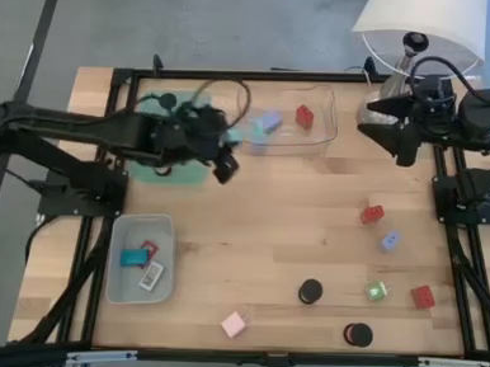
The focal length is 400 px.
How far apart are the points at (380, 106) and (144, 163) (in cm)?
43.7
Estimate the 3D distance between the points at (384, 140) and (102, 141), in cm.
45.7
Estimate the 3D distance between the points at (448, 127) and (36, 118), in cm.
66.1
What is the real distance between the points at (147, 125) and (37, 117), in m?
0.174
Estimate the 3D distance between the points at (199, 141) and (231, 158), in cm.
12.2
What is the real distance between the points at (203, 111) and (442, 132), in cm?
41.6
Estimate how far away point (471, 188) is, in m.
0.907
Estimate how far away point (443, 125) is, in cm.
64.3
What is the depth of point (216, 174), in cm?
78.4
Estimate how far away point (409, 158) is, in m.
0.616
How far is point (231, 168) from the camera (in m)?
0.762
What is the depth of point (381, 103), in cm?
73.4
